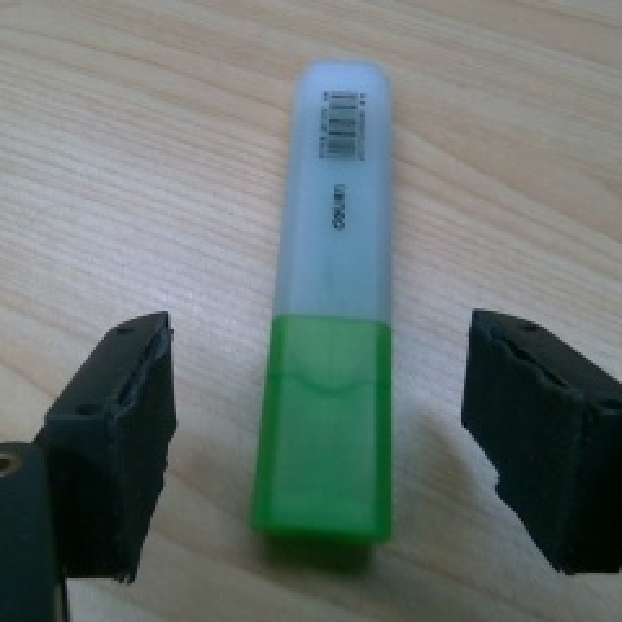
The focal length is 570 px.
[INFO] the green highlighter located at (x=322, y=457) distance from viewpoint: 9.8 centimetres.
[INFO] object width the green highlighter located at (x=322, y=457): 2.3 centimetres.
